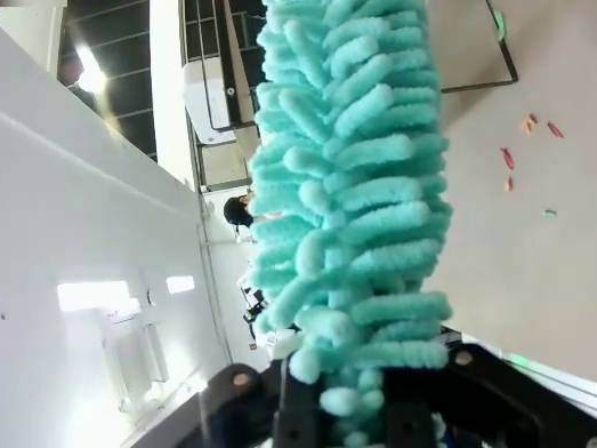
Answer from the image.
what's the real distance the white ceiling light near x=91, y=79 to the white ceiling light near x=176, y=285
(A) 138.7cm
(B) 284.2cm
B

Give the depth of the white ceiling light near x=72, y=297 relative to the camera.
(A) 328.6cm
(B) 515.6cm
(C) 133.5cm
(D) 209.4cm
D

